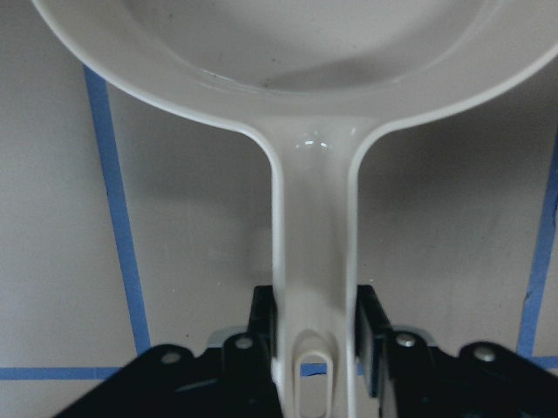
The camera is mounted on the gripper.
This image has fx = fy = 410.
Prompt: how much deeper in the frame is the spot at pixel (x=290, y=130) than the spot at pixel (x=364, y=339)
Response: ~3.0 cm

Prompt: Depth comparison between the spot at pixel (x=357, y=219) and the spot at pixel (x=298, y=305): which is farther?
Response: The spot at pixel (x=357, y=219)

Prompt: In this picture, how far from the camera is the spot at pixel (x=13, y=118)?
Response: ~20.8 cm

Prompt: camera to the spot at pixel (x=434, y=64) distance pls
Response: ~19.4 cm

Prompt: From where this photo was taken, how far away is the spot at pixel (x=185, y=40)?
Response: ~19.1 cm

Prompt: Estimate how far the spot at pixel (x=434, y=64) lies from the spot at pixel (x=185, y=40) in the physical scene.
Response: ~11.9 cm

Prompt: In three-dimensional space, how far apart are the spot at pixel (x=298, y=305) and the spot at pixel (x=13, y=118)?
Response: ~17.3 cm

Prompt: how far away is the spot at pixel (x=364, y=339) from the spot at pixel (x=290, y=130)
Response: ~8.4 cm

